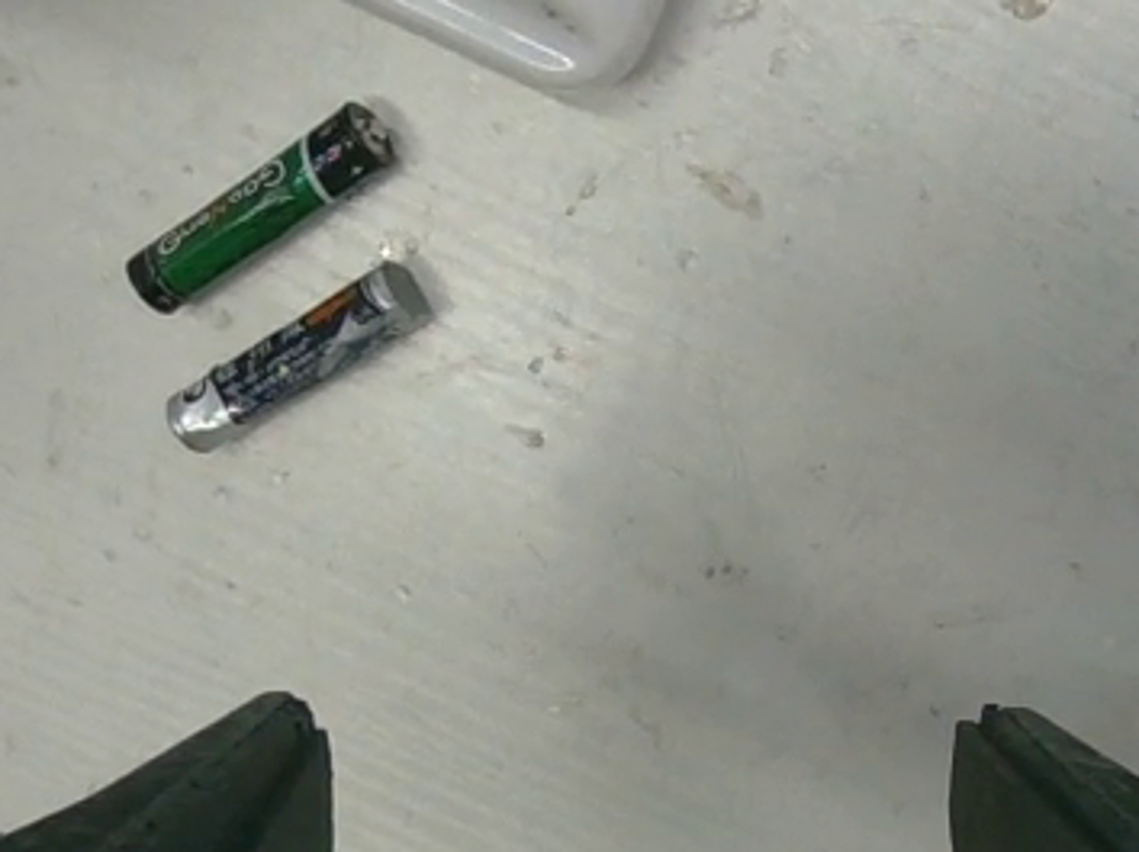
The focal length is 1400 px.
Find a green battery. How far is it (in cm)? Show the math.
Location: (339, 159)
Opposite edges: (141, 297), (384, 123)
Apparent size = sqrt((384 - 141)^2 + (297 - 123)^2) = 299 px
Physical size: about 4.4 cm
Distance = focal length * physical size / apparent size = 1400 * 4.4 / 299 = 20.6 cm
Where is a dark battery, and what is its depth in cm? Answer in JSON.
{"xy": [378, 310], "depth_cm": 19.5}
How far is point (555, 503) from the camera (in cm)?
20.8
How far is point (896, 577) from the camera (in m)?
0.20
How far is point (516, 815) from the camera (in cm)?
22.6
